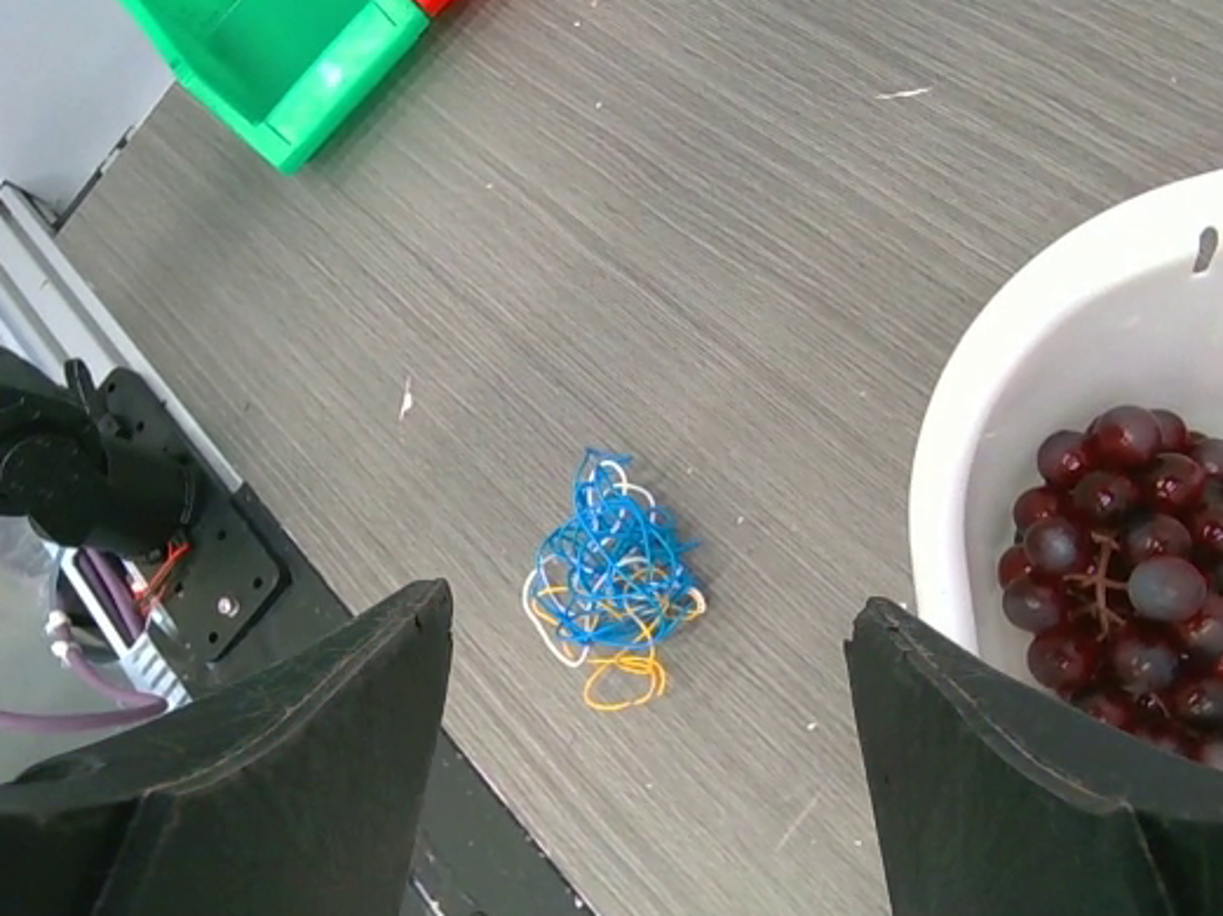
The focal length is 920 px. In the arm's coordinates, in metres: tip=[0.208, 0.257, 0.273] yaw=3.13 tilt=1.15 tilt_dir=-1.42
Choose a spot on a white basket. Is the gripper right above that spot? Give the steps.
White basket: pixel (1214, 290)
Going straight down, the gripper lands at: (871, 684)
Error right in the picture ≈ 0.118 m
Error up in the picture ≈ 0.102 m
Picture right, in the arm's axes = (cos(yaw), sin(yaw)) = (cos(3.13), sin(3.13)) = (-1.000, 0.012)
Picture up, in the arm's axes = (-sin(yaw), cos(yaw)) = (-0.012, -1.000)
Move = error right * picture right + error up * picture up = 0.118 * (-1.000, 0.012) + 0.102 * (-0.012, -1.000) = (-0.119, -0.101) m
Target = tip + move = (0.208, 0.257) + (-0.119, -0.101) = (0.089, 0.156) m
Distance to move = sqrt((-0.119)^2 + (-0.101)^2) = 0.156 m
Lined up (within 0.02 m)? 0.156 >= 0.02, so no
